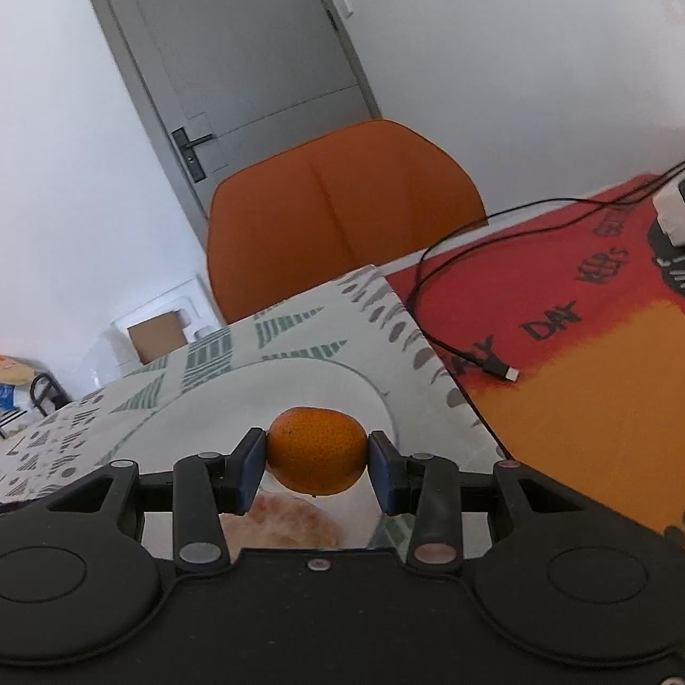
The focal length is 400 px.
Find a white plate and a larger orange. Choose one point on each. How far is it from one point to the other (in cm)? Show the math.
White plate: pixel (210, 417), depth ≈ 27.2 cm
Larger orange: pixel (314, 448), depth ≈ 12.2 cm
Difference across the image ≈ 7.8 cm
Depth difference = 27.2 - 12.2 = 15.0 cm
Straight-line distance = √(difference across the image² + depth difference²) = √(7.8² + 15.0²) = 16.9 cm
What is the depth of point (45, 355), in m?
1.615
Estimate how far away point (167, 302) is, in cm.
161.4
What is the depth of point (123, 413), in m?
0.380
